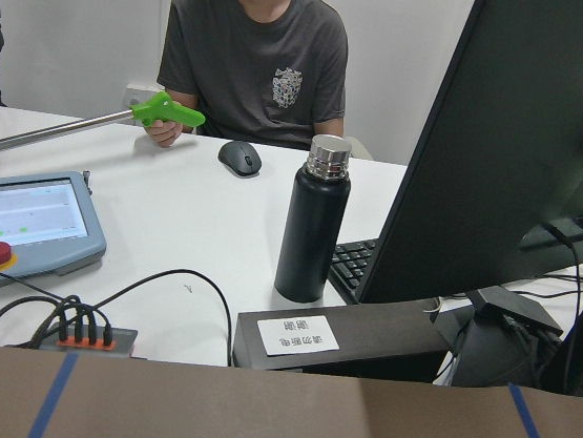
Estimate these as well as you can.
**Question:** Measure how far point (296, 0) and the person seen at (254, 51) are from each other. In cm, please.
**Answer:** 15.9 centimetres

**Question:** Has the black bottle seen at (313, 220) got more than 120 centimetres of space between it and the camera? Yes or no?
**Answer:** no

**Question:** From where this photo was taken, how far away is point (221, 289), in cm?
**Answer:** 65.1 centimetres

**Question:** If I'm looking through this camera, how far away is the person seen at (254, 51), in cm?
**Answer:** 118.3 centimetres

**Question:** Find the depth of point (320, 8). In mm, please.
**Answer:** 1186 millimetres

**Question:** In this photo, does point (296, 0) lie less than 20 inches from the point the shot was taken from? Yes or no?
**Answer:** no

